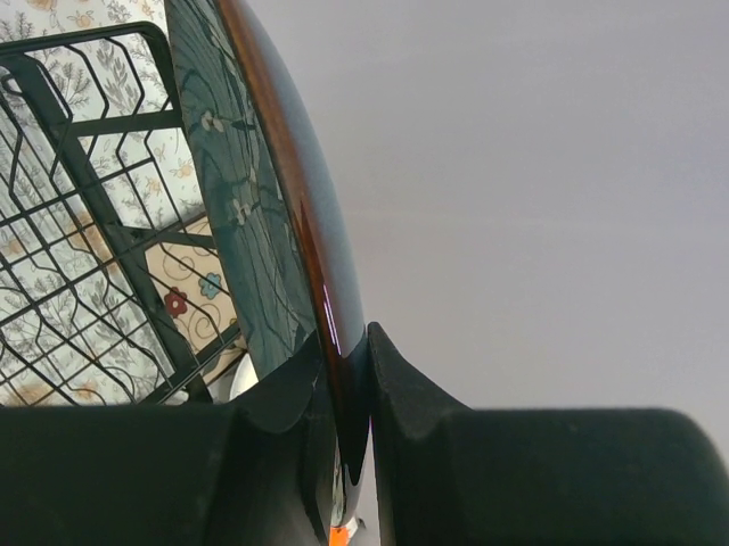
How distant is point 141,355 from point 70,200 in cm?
19.4

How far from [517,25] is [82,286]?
50.8cm

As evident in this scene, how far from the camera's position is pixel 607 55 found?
38.7 cm

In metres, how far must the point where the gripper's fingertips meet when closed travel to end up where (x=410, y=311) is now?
0.516

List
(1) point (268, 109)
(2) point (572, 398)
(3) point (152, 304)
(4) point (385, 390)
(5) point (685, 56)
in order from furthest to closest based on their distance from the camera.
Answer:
(2) point (572, 398) > (3) point (152, 304) > (5) point (685, 56) > (1) point (268, 109) > (4) point (385, 390)

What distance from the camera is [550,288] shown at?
52.1cm

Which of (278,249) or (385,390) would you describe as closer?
(385,390)

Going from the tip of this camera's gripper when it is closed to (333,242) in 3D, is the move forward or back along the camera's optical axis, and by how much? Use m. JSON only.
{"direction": "back", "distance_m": 0.031}

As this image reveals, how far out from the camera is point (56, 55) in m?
0.426

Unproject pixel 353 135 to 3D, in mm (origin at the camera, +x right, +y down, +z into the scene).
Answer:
(-2, -179, 567)

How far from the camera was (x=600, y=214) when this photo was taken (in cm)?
45.2

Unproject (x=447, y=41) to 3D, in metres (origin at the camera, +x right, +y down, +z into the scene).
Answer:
(0.094, -0.241, 0.454)

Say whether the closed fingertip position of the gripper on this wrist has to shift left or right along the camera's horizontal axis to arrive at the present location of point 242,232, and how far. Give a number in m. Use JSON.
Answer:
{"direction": "left", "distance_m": 0.045}

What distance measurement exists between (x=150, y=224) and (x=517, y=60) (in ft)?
1.422

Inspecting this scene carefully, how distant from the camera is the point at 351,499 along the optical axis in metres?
0.130

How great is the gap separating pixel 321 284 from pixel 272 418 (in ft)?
0.152

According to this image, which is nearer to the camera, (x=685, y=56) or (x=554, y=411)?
(x=554, y=411)

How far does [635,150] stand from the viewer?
40.9 cm

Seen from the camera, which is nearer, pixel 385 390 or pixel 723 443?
pixel 385 390

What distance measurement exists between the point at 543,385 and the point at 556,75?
1.251 ft

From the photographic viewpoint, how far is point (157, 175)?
52.4 cm

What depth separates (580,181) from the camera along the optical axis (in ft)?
1.471

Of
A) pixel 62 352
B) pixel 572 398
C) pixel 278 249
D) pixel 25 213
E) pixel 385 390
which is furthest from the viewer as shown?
pixel 572 398

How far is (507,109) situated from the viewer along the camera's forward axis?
0.454 m

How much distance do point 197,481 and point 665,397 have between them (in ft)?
2.001

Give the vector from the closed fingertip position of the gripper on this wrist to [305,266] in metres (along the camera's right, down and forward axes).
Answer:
(-0.011, -0.021, -0.036)

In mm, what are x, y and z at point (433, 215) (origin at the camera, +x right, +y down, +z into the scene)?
(98, -77, 560)
